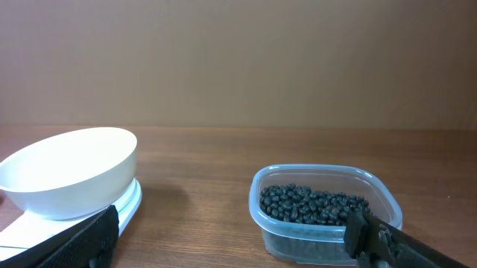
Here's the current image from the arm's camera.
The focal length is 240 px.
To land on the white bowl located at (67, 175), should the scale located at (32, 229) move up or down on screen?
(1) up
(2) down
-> (1) up
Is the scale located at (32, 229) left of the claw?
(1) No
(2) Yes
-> (2) Yes
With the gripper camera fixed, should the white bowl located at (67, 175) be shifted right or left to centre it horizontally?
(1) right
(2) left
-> (1) right
